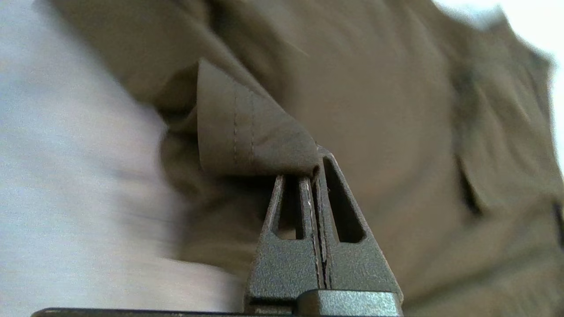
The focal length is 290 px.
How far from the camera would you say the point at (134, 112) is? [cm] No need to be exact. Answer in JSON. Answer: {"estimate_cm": 16}
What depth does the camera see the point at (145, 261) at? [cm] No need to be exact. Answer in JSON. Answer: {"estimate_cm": 16}
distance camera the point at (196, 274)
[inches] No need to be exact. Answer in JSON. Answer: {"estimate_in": 7}
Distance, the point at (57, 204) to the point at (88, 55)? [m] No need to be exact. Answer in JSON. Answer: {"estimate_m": 0.08}
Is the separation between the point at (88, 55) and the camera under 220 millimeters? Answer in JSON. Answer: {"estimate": true}
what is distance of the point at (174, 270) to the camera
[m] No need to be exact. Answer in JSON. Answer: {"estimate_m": 0.16}
